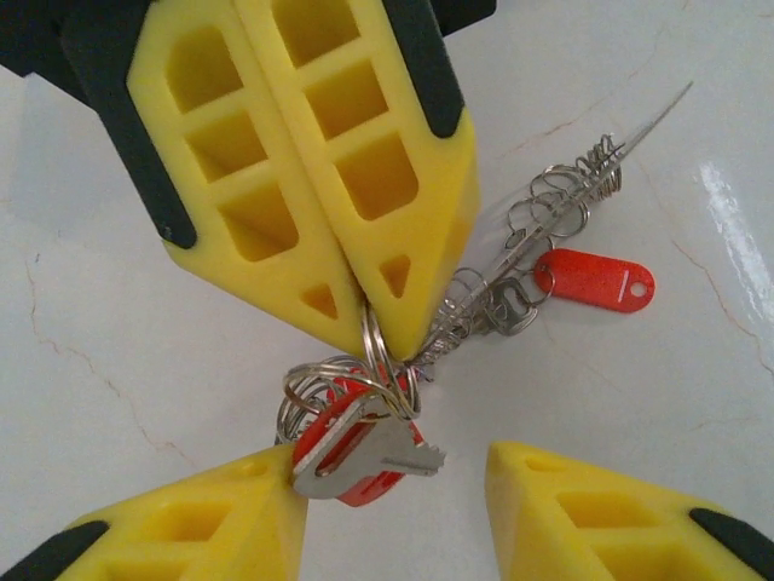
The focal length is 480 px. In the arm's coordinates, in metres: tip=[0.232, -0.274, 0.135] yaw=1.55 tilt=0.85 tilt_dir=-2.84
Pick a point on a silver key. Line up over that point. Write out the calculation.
Silver key: at (363, 454)
Where the gripper would land: (395, 466)
Gap right in the picture ~ -0.002 m
Gap up in the picture ~ 0.003 m
Picture right, in the arm's axes = (cos(yaw), sin(yaw)) = (cos(1.55), sin(1.55)) = (0.021, 1.000)
Picture up, in the arm's axes = (-sin(yaw), cos(yaw)) = (-1.000, 0.021)
Move = gap right * picture right + gap up * picture up = -0.002 * (0.021, 1.000) + 0.003 * (-1.000, 0.021) = (-0.003, -0.002) m
Goal = tip + move = (0.232, -0.274) + (-0.003, -0.002) = (0.229, -0.276) m
Distance to move = sqrt((-0.003)**2 + (-0.002)**2) = 0.004 m
Already lined up (within 0.02 m)? 0.004 < 0.02, so yes
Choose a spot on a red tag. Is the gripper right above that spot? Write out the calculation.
Red tag: at (594, 279)
Where the gripper would land: (395, 466)
Gap right in the picture ~ 0.048 m
Gap up in the picture ~ 0.074 m
Picture right, in the arm's axes = (cos(yaw), sin(yaw)) = (cos(1.55), sin(1.55)) = (0.021, 1.000)
Picture up, in the arm's axes = (-sin(yaw), cos(yaw)) = (-1.000, 0.021)
Move = gap right * picture right + gap up * picture up = 0.048 * (0.021, 1.000) + 0.074 * (-1.000, 0.021) = (-0.073, 0.050) m
Goal = tip + move = (0.232, -0.274) + (-0.073, 0.050) = (0.159, -0.224) m
Distance to move = sqrt((-0.073)**2 + 0.050**2) = 0.088 m
Lined up (within 0.02 m)? 0.088 >= 0.02, so no
